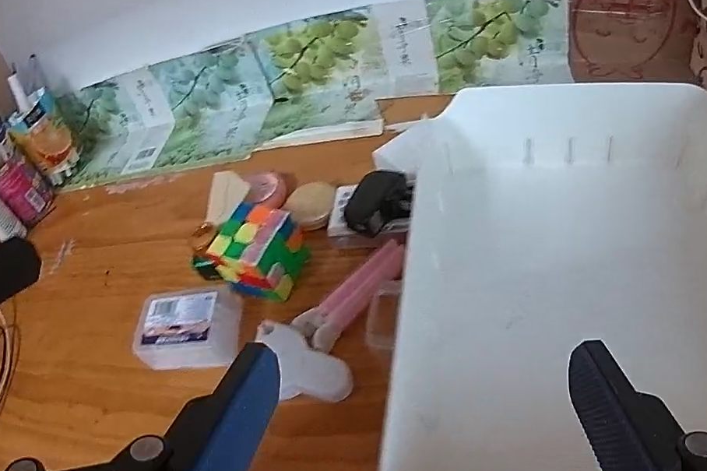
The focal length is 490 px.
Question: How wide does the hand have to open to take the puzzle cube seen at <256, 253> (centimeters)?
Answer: 7.5

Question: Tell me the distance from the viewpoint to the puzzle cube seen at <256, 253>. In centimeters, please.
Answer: 35.4

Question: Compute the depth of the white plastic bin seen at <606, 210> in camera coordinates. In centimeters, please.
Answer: 39.8

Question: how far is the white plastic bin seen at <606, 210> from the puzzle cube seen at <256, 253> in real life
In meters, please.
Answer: 0.290

